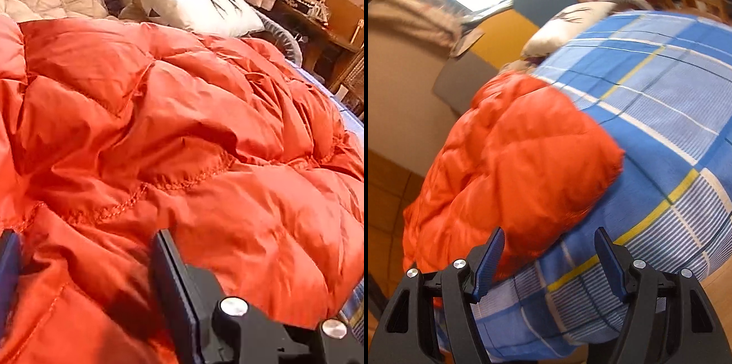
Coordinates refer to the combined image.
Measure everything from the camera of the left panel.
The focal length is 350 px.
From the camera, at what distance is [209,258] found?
0.12 meters

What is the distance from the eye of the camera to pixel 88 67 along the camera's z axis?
158 millimetres

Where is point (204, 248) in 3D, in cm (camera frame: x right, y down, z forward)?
(0.9, 2.4, 12.6)

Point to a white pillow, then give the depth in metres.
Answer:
[184,0], 0.811 metres

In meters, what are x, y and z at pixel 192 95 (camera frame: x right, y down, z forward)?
(0.006, -0.042, 0.171)

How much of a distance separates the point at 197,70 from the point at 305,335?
15.8 centimetres

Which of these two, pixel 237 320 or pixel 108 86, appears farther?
pixel 108 86

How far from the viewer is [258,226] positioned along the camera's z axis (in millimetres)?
134

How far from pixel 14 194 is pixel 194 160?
0.07 meters

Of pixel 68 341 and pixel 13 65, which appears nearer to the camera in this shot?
pixel 68 341

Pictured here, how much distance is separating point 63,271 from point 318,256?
0.348ft

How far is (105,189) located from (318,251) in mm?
96

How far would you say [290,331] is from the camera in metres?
0.08

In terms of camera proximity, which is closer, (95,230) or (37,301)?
(37,301)

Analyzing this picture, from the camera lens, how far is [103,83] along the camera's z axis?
0.15 meters

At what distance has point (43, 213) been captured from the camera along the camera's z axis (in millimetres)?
119

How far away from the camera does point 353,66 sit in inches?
63.42

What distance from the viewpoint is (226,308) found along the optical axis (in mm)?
80
